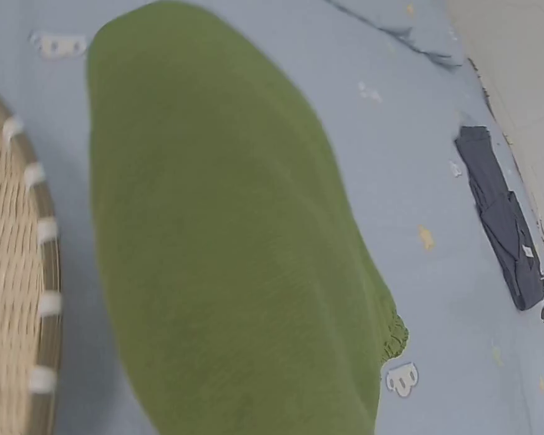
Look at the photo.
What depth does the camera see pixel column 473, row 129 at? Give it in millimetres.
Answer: 667
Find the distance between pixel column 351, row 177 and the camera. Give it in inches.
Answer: 14.7
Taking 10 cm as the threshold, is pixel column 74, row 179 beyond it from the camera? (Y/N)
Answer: Y
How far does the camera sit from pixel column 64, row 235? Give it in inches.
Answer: 8.0
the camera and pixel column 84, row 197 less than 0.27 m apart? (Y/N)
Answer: Y
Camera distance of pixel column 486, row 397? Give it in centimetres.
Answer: 34.0
